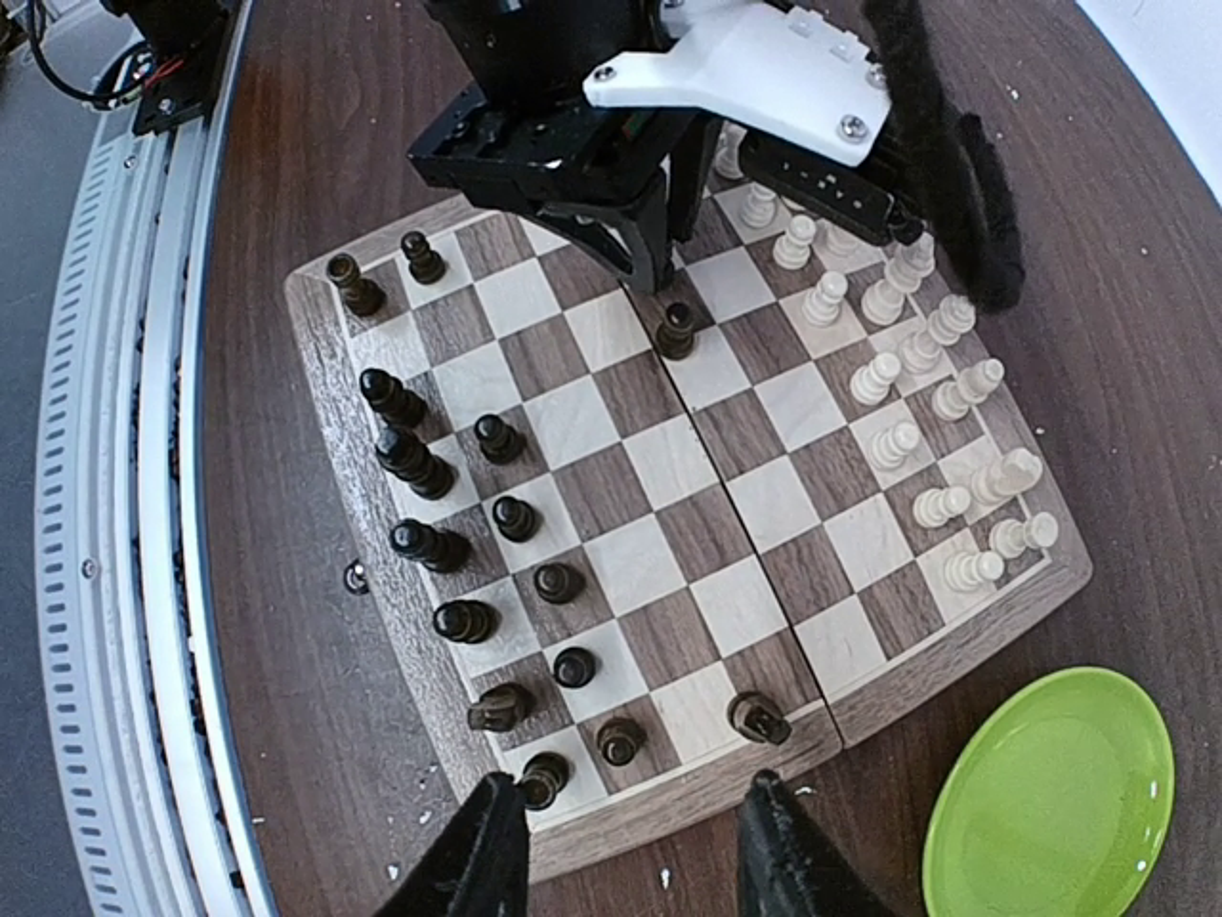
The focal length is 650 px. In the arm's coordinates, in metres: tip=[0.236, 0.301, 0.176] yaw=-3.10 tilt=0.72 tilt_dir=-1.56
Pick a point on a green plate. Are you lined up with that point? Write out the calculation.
Green plate: at (1054, 803)
Going straight down, the gripper lands at: (621, 717)
Error right in the picture ≈ 0.202 m
Error up in the picture ≈ -0.067 m
Picture right, in the arm's axes = (cos(yaw), sin(yaw)) = (cos(-3.10), sin(-3.10)) = (-0.999, -0.042)
Picture up, in the arm's axes = (-sin(yaw), cos(yaw)) = (0.042, -0.999)
Move = error right · picture right + error up · picture up = 0.202 · (-0.999, -0.042) + (-0.067) · (0.042, -0.999) = (-0.205, 0.058) m
New position = tip + move = (0.236, 0.301) + (-0.205, 0.058) = (0.031, 0.359) m
Distance to move = √((-0.205)² + 0.058²) = 0.213 m
Lined up (within 0.02 m)? 0.213 ≥ 0.02, so no
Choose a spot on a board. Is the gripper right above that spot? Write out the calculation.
Board: at (722, 514)
Going straight down, the gripper lands at: (621, 717)
Error right in the picture ≈ 0.039 m
Error up in the picture ≈ 0.074 m
Picture right, in the arm's axes = (cos(yaw), sin(yaw)) = (cos(-3.10), sin(-3.10)) = (-0.999, -0.042)
Picture up, in the arm's axes = (-sin(yaw), cos(yaw)) = (0.042, -0.999)
Move = error right · picture right + error up · picture up = 0.039 · (-0.999, -0.042) + 0.074 · (0.042, -0.999) = (-0.036, -0.076) m
New position = tip + move = (0.236, 0.301) + (-0.036, -0.076) = (0.200, 0.225) m
Distance to move = √((-0.036)² + (-0.076)²) = 0.084 m
Lined up (within 0.02 m)? 0.084 ≥ 0.02, so no
